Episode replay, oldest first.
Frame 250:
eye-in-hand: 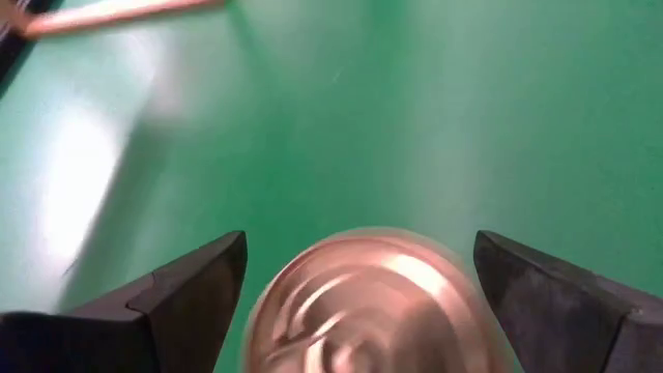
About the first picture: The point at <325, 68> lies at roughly 21.9 centimeters from the camera.
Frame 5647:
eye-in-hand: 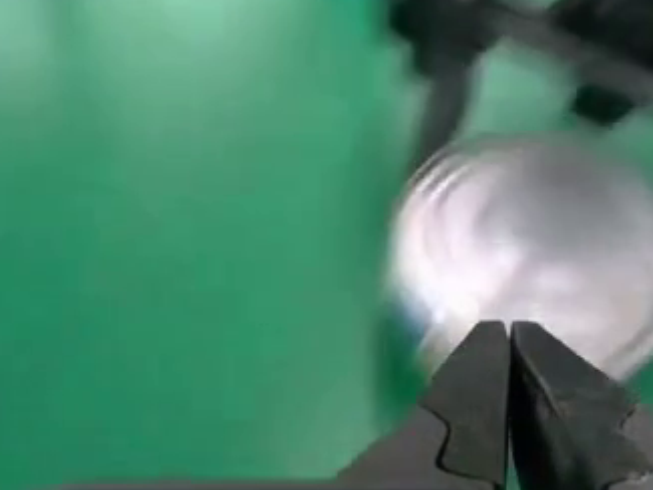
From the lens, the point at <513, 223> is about 18.7 centimeters away.
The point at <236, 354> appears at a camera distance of 21.8 centimeters.
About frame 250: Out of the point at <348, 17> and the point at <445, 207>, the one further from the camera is the point at <348, 17>.
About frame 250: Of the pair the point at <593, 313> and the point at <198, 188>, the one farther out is the point at <198, 188>.
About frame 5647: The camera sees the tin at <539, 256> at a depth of 18.0 centimeters.
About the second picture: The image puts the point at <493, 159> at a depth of 20.5 centimeters.
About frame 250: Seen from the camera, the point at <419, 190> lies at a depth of 16.8 centimeters.
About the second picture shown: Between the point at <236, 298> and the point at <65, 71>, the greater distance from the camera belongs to the point at <65, 71>.
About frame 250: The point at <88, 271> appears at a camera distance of 20.3 centimeters.
